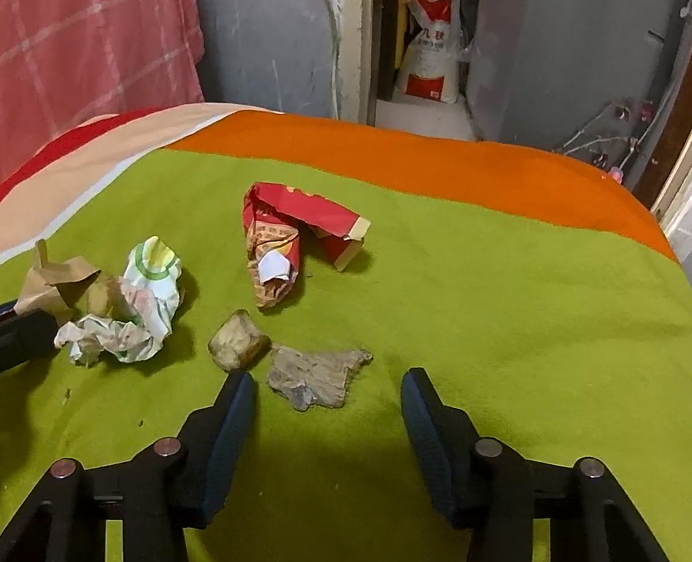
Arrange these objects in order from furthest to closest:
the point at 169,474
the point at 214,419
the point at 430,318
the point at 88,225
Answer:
the point at 88,225 → the point at 430,318 → the point at 214,419 → the point at 169,474

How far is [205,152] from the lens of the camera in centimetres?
18.3

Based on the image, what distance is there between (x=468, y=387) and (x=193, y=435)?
0.08m

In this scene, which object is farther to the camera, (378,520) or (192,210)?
(192,210)

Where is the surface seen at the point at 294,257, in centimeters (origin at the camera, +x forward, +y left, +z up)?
(12.8, 1.8, 0.8)

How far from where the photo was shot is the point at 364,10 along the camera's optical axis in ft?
1.48

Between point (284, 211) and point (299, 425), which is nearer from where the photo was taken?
point (299, 425)

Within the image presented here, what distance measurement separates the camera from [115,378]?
0.11 m

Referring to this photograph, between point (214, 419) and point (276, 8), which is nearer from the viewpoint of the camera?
point (214, 419)

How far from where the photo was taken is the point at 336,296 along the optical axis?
0.14 meters

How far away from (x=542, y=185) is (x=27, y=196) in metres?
0.31

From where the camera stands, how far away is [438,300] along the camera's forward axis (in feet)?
0.44

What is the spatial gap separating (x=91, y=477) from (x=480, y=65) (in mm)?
1334

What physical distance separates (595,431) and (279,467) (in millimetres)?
103

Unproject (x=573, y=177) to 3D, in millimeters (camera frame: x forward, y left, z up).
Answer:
(178, -134, 60)

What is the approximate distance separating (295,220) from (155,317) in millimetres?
61

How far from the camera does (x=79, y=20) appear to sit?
8.61 inches

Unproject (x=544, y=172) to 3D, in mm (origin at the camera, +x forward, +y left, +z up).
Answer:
(182, -115, 62)

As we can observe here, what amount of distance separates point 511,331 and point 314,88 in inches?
21.92

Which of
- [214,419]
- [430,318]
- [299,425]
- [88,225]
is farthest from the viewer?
[88,225]

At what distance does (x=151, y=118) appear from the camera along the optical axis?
8.92 inches

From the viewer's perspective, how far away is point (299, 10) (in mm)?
443

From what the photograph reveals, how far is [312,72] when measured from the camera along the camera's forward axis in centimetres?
52.7
